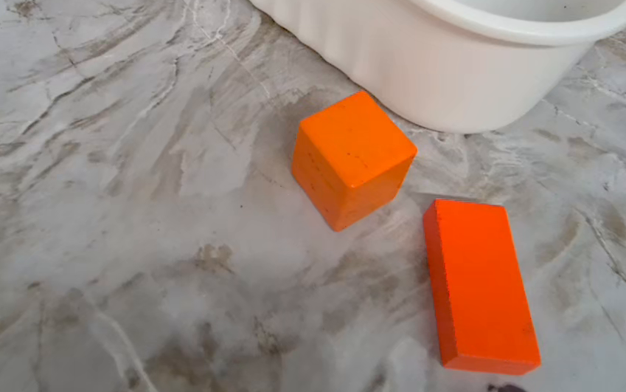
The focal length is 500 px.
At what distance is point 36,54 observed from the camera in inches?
7.91

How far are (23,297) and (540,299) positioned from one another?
0.170m

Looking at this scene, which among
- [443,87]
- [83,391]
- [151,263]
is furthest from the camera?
[443,87]

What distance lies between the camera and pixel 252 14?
232 mm

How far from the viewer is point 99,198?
0.571 ft

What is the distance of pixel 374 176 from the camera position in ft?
0.530

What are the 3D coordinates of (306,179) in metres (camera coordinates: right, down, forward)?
(-0.004, -0.006, 0.181)

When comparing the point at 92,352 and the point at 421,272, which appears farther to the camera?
the point at 421,272

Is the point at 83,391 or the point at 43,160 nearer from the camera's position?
the point at 83,391

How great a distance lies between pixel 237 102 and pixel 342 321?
3.61 inches

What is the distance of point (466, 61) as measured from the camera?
173 mm

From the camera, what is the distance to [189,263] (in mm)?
168

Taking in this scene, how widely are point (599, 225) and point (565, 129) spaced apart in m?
0.041

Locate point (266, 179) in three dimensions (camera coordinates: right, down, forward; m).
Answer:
(-0.019, -0.006, 0.188)

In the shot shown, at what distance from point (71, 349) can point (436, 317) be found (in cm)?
11.5

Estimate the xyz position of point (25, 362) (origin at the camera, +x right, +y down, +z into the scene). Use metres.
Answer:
(-0.087, 0.047, 0.145)

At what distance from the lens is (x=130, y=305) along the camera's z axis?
15.8cm

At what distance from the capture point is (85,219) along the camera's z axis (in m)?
0.169

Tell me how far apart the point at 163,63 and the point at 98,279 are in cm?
9.4

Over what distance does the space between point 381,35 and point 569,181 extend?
9.2 cm

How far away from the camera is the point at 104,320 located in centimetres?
15.5

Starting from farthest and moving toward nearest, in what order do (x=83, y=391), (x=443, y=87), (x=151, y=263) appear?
(x=443, y=87) → (x=151, y=263) → (x=83, y=391)

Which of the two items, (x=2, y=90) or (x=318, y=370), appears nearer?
(x=318, y=370)
